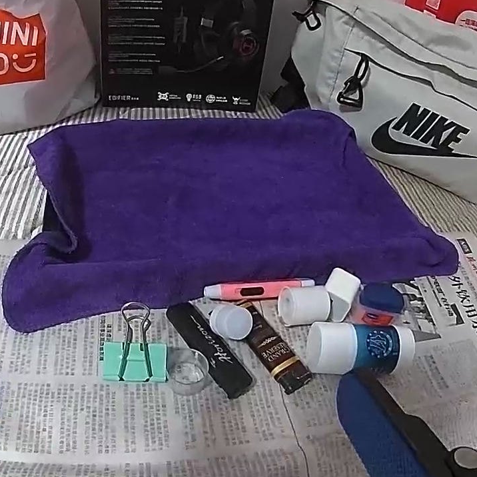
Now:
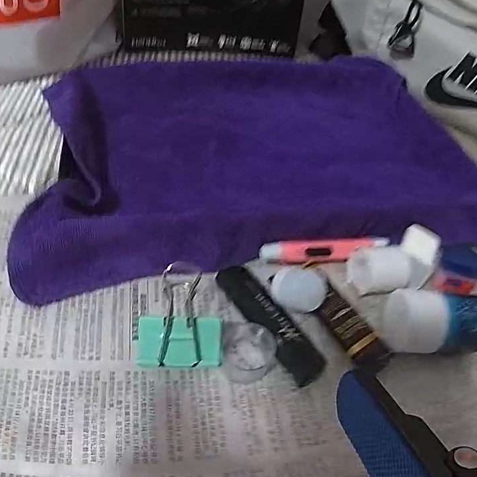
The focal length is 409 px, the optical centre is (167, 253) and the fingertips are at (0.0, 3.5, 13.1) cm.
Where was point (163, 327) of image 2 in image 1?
[122, 350]
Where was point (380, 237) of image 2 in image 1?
[307, 278]
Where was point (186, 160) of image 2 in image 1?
[149, 213]
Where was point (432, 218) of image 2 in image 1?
[359, 260]
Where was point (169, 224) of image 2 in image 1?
[132, 269]
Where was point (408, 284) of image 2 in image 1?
[330, 317]
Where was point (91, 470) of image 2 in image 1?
[66, 457]
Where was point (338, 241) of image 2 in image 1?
[270, 282]
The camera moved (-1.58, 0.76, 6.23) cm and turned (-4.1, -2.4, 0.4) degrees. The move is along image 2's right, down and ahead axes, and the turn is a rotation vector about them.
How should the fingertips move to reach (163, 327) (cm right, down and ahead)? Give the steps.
Same point in image 1: (122, 350)
Lens distortion: small
Corrected for the turn = (122, 350) rotated by (4.1, 2.4, -0.4) degrees = (140, 319)
Shift in x = 140 − 163 = -23 px
Pixels from centre = 140 − 167 = -27 px
Depth = (focal length × move right − pixels from centre × move ahead) ÷ shift = (409 × (-1.58) − (-27) × 6.23) ÷ (-23) = (-646.22 − (-168.21)) ÷ (-23) = -478.01 ÷ (-23) = 20.8 cm
Right of the camera = (x − centre x) × depth ÷ focal length = (163 − 167) × 20.8 ÷ 409 = -0.2 cm
Down from the camera = (y − centre y) × depth ÷ focal length = (327 − 253) × 20.8 ÷ 409 = 3.8 cm
Offset = (right, down, depth) − fingertips = (-0.2, 3.8, 20.8) − (0.0, 3.5, 13.1) = (-0.2, 0.3, 7.7) cm
Is that point where the fingertips would close? no
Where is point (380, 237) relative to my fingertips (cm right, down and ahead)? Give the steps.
Same point in image 1: (307, 278)
Lens distortion: too large to triangulate
Depth ≈ 24.6 cm
Right of the camera ≈ 14.2 cm
Down from the camera ≈ -1.1 cm
Offset = (right, down, depth) − fingertips = (14.2, -1.1, 24.6) − (0.0, 3.5, 13.1) = (14.2, -4.6, 11.5) cm
Is that point where the fingertips would close? no
